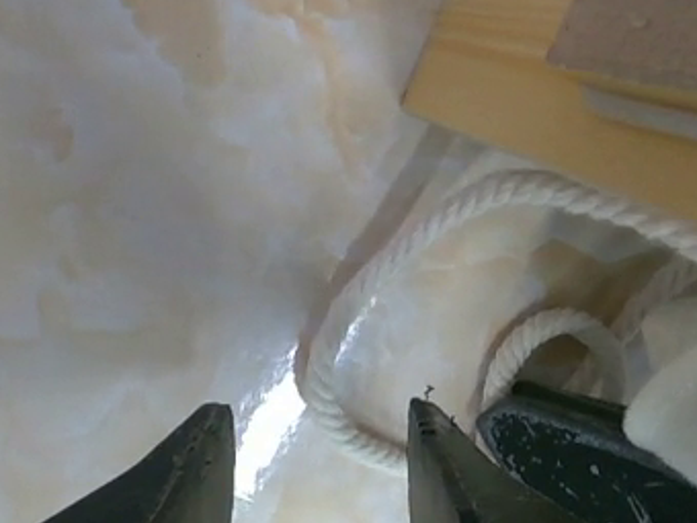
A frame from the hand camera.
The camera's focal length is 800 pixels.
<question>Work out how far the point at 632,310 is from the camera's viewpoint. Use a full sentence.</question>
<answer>Along the camera's viewing axis, the point at 632,310 is 19.1 cm out.</answer>
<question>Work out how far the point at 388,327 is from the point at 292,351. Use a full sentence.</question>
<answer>The distance from the point at 388,327 to the point at 292,351 is 2.2 cm.</answer>
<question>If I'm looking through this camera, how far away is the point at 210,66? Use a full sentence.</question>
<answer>The range from the camera to the point at 210,66 is 14.5 cm.</answer>
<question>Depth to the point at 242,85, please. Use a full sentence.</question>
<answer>Along the camera's viewing axis, the point at 242,85 is 14.8 cm out.</answer>
